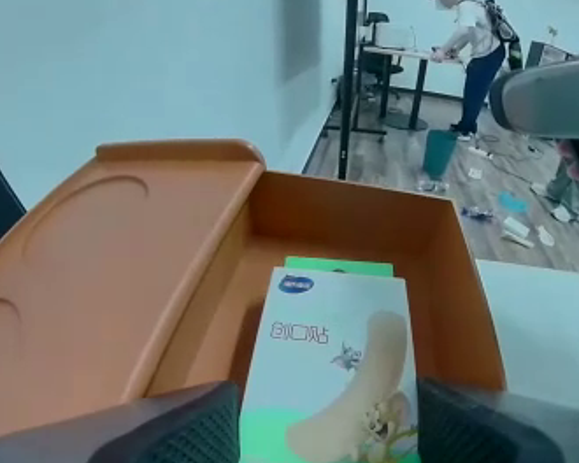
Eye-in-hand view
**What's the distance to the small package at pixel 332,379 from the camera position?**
9.2 centimeters

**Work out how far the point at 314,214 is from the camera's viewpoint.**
19.4 centimeters

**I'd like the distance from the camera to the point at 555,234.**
136.6 centimeters

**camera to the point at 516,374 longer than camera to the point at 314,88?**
no

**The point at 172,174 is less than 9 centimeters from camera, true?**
no

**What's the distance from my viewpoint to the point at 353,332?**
10.2 centimeters

